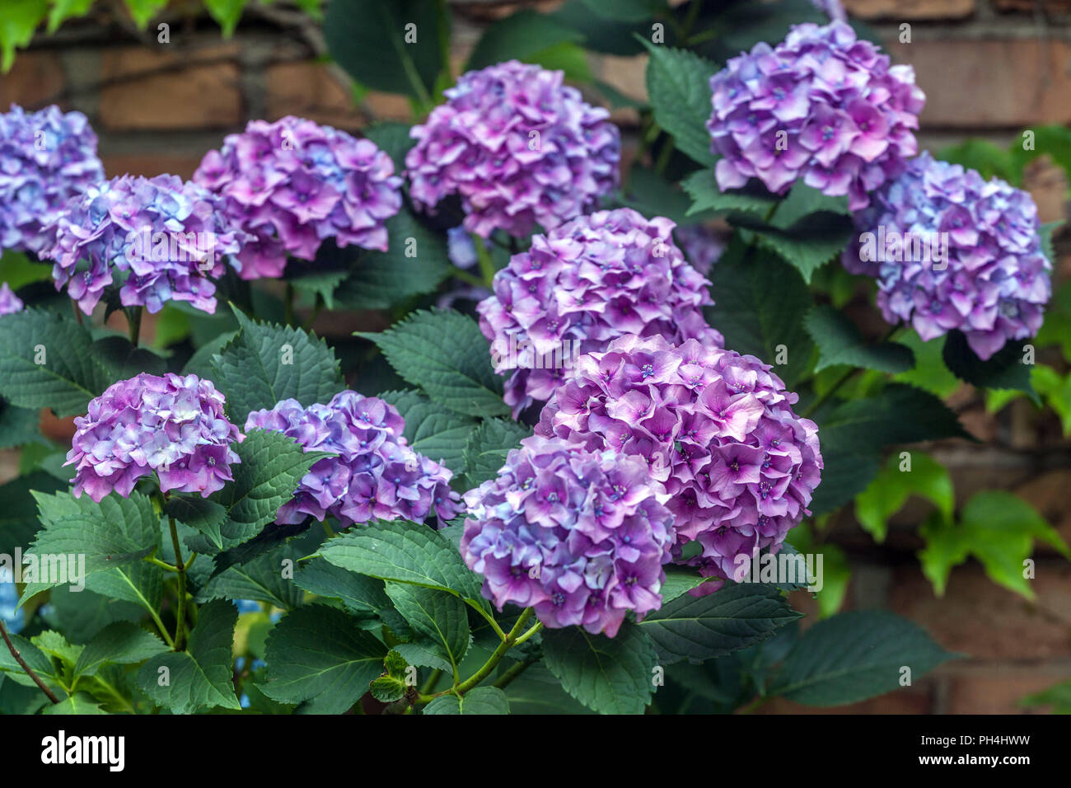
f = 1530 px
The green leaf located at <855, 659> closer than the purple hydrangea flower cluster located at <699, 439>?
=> no
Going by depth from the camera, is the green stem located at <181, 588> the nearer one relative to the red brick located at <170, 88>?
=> yes
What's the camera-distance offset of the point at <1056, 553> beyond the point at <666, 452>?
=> 0.74 m
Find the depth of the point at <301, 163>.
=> 1.22 m
